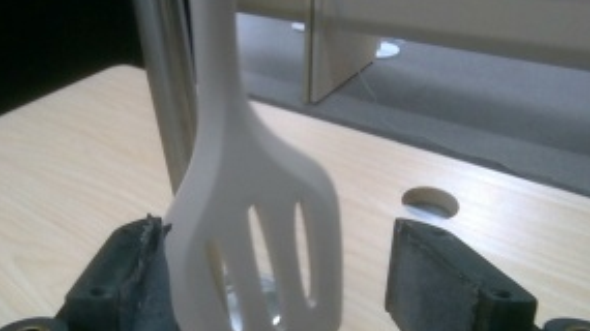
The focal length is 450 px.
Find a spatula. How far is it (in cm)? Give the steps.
Location: (249, 327)
Edges: (183, 181), (330, 181)
Size in the image = 330 - 183 = 147 px
Actual size ≈ 5.9 cm
Distance from the camera = focal length * actual size / size in the image = 450 * 5.9 / 147 = 18.1 cm
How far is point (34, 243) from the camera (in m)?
0.42
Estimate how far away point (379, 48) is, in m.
2.62
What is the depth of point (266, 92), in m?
2.31
